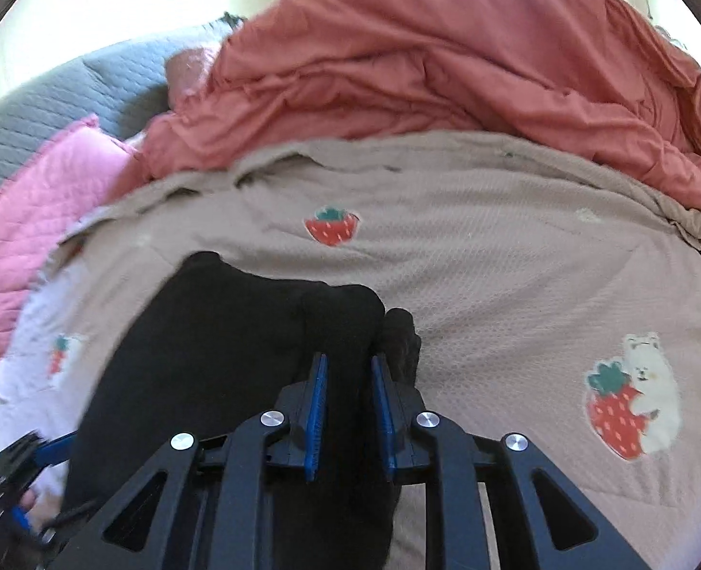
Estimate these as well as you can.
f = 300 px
[INFO] the black garment located at column 217, row 339 z distance from camera: 16 centimeters.
[INFO] viewer distance to the surface at column 436, row 410: 16 centimeters.
